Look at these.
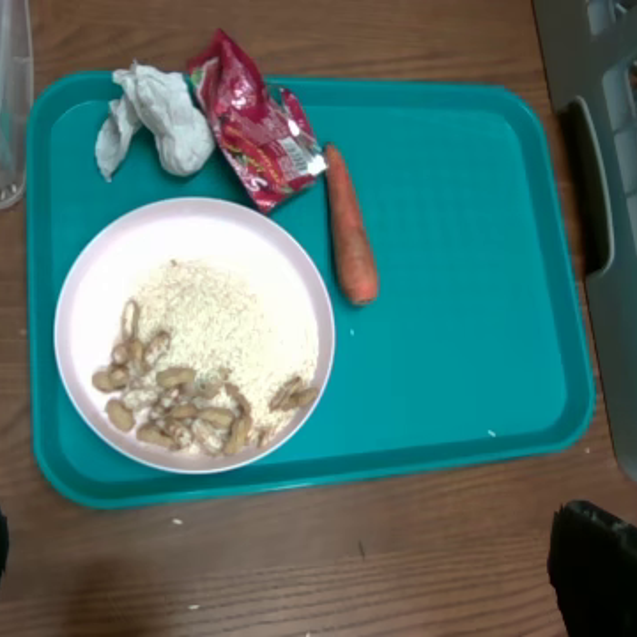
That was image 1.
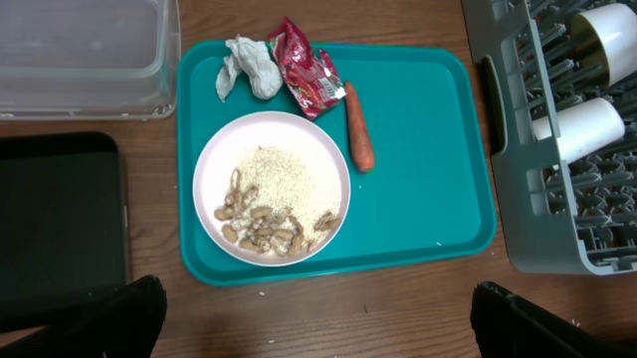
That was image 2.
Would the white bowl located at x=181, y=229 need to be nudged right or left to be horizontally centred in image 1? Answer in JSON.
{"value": "right"}

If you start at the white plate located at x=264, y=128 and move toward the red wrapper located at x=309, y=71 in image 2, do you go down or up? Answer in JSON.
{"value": "up"}

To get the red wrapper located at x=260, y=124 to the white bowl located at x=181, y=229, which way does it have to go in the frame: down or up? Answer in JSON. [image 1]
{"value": "down"}

